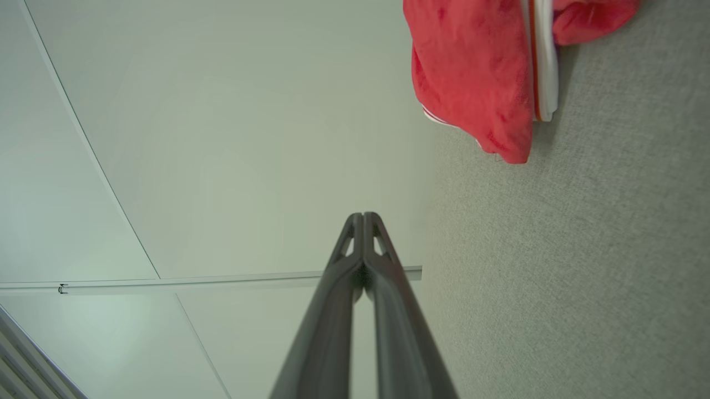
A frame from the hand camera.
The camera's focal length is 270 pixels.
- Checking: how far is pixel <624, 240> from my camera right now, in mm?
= 112
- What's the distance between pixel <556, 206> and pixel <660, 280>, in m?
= 0.052
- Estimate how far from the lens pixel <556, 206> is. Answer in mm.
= 142
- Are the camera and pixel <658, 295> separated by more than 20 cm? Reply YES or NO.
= NO
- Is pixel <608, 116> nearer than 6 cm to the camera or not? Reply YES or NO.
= NO
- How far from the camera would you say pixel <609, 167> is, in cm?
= 11.3
